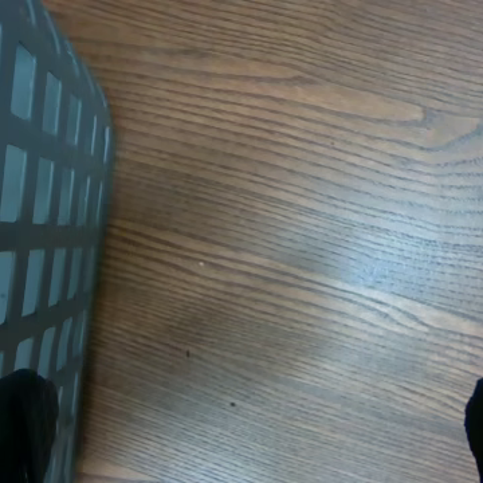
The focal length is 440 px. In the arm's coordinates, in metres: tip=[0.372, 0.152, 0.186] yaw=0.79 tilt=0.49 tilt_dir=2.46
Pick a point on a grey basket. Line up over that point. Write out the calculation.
Grey basket: at (23, 142)
Spot straight below the gripper: (270, 302)
Error right in the image ≈ -0.087 m
Error up in the image ≈ 0.071 m
Image right, in the arm's axes = (cos(yaw), sin(yaw)) = (cos(0.79), sin(0.79)) = (0.704, 0.710)
Image up, in the arm's axes = (-sin(yaw), cos(yaw)) = (-0.710, 0.704)
Move = error right × image right + error up × image up = -0.087 × (0.704, 0.710) + 0.071 × (-0.710, 0.704) = (-0.112, -0.012) m
Goal = tip + move = (0.372, 0.152) + (-0.112, -0.012) = (0.260, 0.140) m
Length of the move = √((-0.112)² + (-0.012)²) = 0.113 m
Lined up already (within 0.02 m)? 0.113 ≥ 0.02, so no
